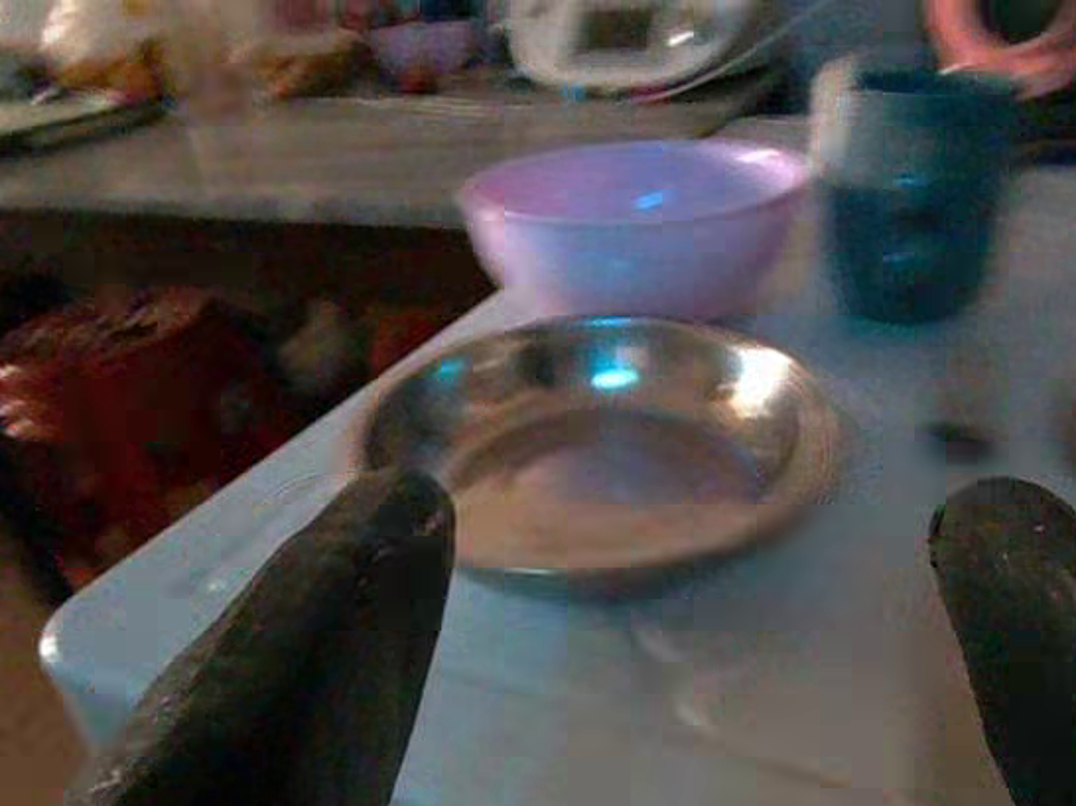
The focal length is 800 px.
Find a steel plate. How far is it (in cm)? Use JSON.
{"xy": [602, 446], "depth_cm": 25.8}
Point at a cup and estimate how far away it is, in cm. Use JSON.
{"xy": [909, 188], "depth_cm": 29.6}
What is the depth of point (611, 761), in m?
0.163
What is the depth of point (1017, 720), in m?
0.082
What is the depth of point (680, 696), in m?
0.176
